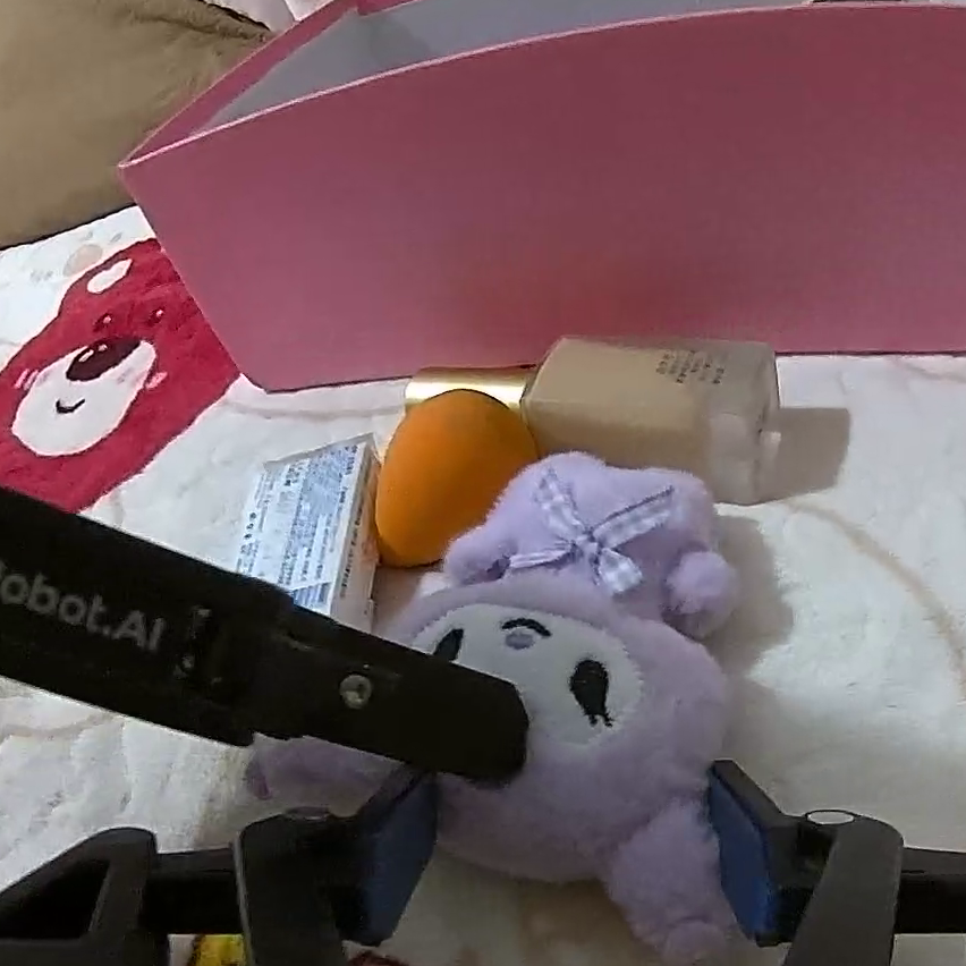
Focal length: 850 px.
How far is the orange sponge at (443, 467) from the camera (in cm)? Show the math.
Real size ≈ 4.9 cm
Edge pixels: (379, 541), (501, 402)
Size in the image = √((501 - 379)² + (541 - 402)²) = 185 px
Depth = focal length × real size / size in the image = 850 × 4.9 / 185 = 22.5 cm
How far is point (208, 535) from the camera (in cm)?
25.9
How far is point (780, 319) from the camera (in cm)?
23.8
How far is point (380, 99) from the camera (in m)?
0.201
